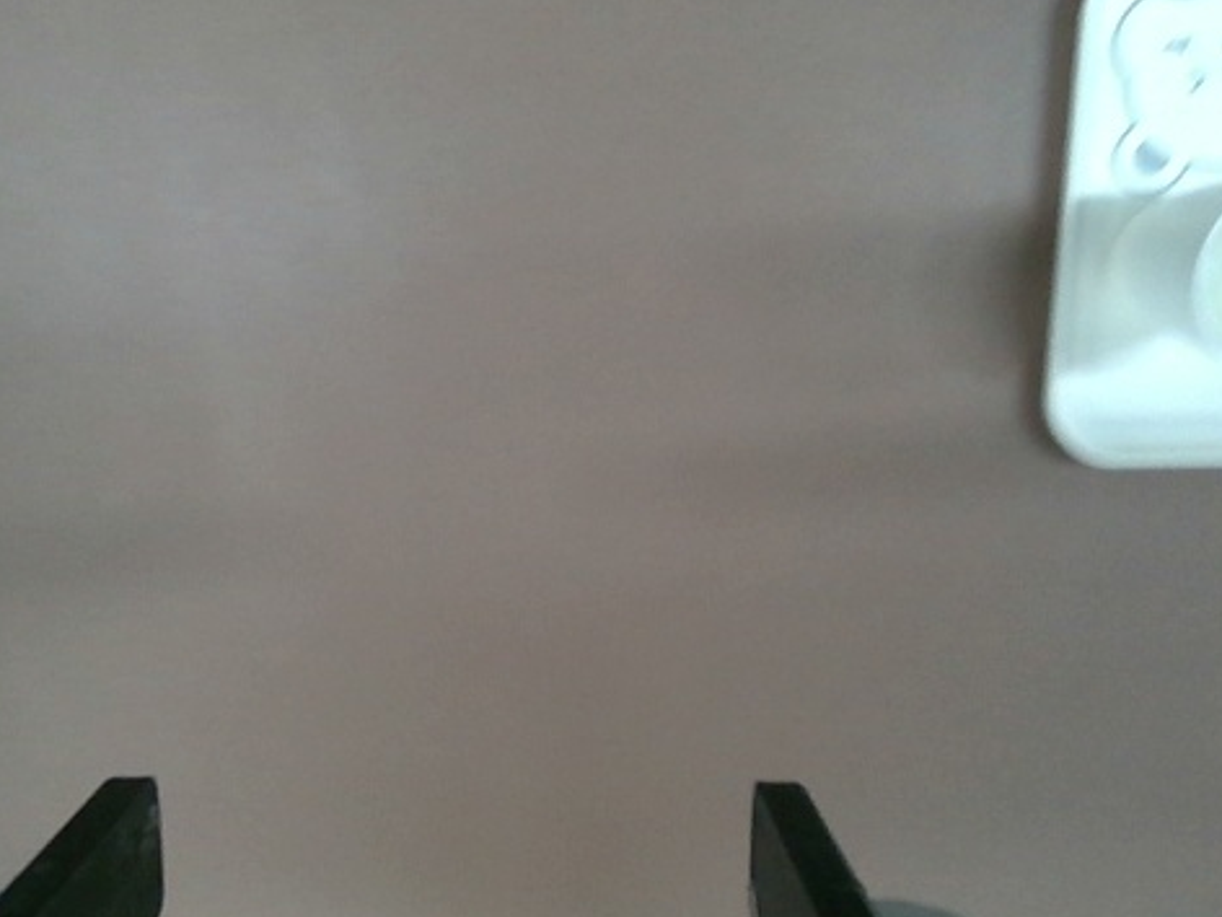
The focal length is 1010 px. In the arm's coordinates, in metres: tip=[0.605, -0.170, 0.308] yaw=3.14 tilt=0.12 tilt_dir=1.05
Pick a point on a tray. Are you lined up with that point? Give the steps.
Tray: pixel (1132, 382)
Going straight down, the gripper lands at: (535, 462)
Error right in the image ≈ 0.262 m
Error up in the image ≈ 0.036 m
Image right, in the arm's axes = (cos(yaw), sin(yaw)) = (cos(3.14), sin(3.14)) = (-1.000, 0.002)
Image up, in the arm's axes = (-sin(yaw), cos(yaw)) = (-0.002, -1.000)
Move = error right × image right + error up × image up = 0.262 × (-1.000, 0.002) + 0.036 × (-0.002, -1.000) = (-0.262, -0.035) m
New position = tip + move = (0.605, -0.170) + (-0.262, -0.035) = (0.343, -0.205) m
Distance to move = √((-0.262)² + (-0.035)²) = 0.264 m
Lined up (within 0.02 m)? 0.264 ≥ 0.02, so no
